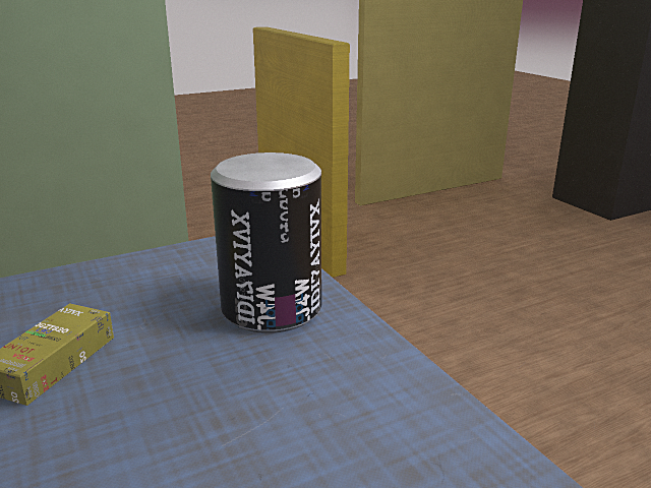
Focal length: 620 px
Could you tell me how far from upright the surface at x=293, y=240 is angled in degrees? 0°
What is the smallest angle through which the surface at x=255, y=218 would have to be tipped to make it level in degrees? 90°
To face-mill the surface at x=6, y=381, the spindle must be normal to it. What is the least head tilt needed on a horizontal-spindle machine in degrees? 0°
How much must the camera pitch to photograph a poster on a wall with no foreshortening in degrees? 24°
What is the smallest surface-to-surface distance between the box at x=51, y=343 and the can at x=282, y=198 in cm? 7.5 cm
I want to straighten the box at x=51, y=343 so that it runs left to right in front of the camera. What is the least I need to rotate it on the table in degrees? 69°
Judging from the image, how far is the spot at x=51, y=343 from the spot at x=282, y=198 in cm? 16.7 cm
